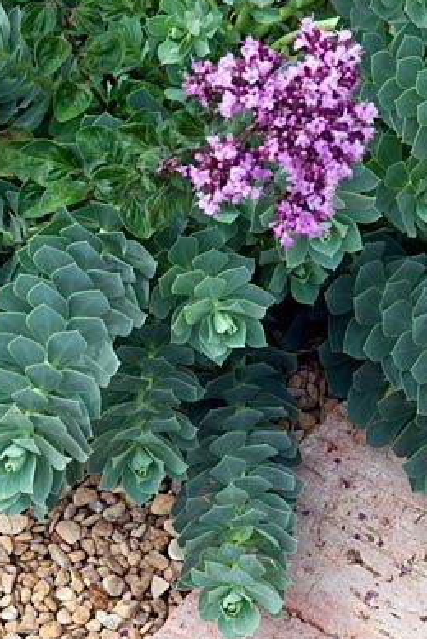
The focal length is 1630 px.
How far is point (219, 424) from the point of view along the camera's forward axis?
262 centimetres

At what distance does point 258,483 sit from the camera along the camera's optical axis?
2.51 m

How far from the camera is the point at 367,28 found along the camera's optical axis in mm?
2511

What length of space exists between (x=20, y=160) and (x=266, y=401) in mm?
563

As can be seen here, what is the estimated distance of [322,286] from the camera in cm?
284

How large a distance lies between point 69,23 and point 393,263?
25.6 inches

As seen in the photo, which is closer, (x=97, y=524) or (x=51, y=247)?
(x=51, y=247)

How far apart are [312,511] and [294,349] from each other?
0.30 metres

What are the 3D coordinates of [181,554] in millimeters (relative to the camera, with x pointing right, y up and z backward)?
(-54, -402, -2774)

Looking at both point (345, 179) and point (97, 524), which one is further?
point (97, 524)

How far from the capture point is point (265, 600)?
2433 mm

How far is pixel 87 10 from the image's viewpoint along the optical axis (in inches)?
103

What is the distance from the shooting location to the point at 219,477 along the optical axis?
2.53 metres

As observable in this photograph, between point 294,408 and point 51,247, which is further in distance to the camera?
point 294,408

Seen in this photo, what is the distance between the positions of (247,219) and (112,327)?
0.35 meters

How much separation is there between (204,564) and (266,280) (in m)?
0.58

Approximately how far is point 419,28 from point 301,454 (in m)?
0.76

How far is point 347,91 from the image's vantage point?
7.09ft

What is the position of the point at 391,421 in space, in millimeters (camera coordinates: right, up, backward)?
(293, -168, -2693)

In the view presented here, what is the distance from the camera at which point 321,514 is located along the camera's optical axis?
275 centimetres

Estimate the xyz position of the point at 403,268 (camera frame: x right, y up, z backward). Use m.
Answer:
(0.30, 0.08, -2.57)
